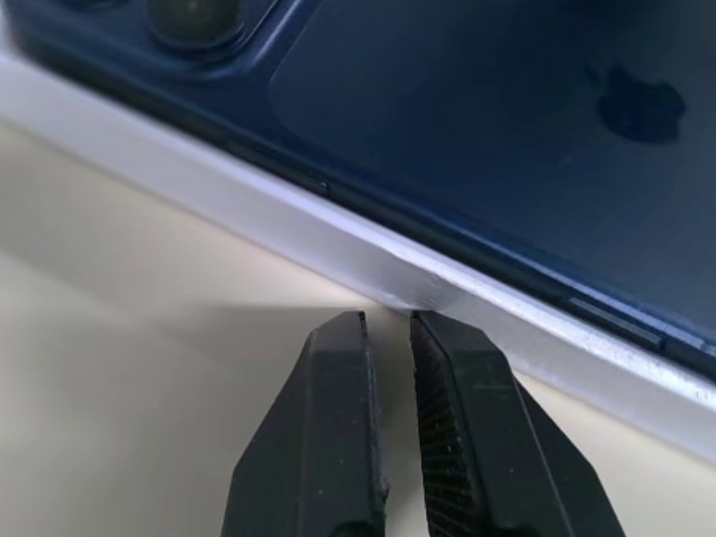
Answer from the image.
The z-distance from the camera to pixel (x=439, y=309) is 10 centimeters.
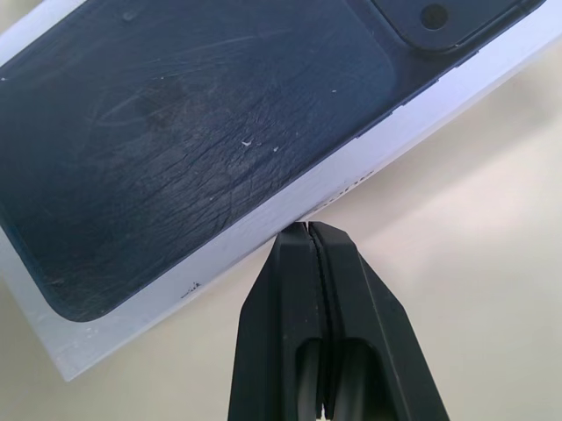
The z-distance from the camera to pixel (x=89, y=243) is 10 centimeters.
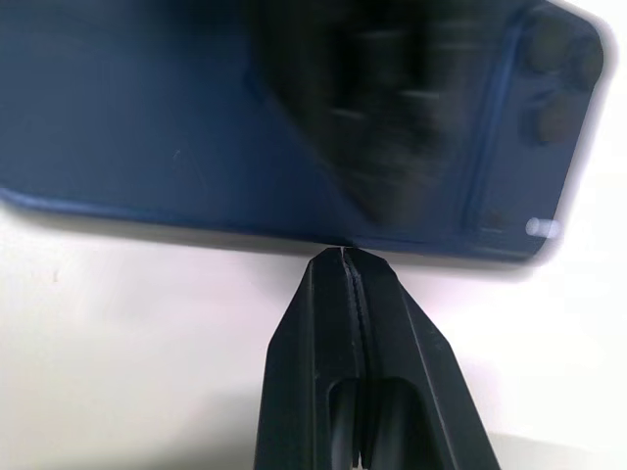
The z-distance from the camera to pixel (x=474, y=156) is 11 centimeters.
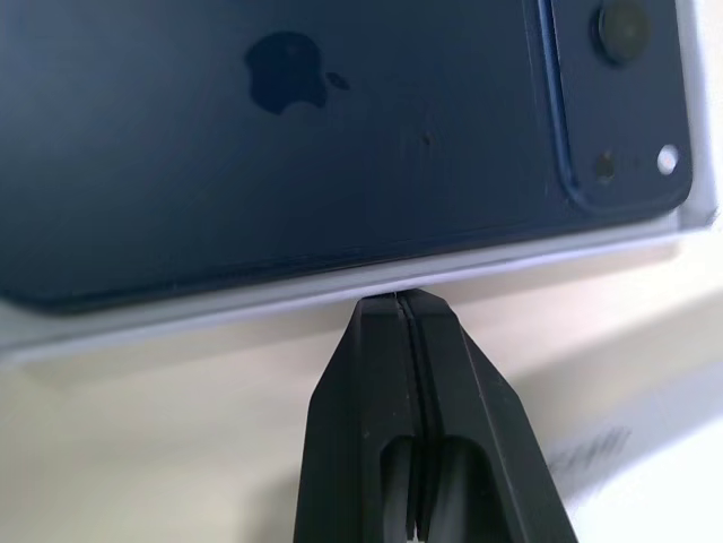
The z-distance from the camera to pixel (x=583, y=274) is 13 centimeters.
